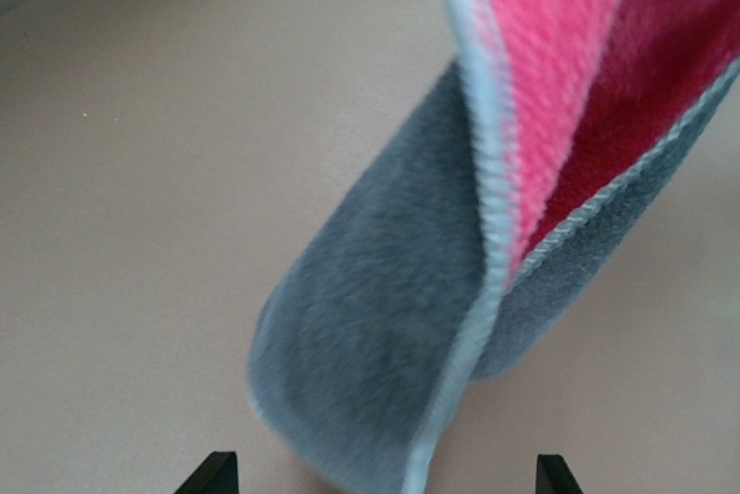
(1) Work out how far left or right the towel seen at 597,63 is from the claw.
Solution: Right: 0.061 m.
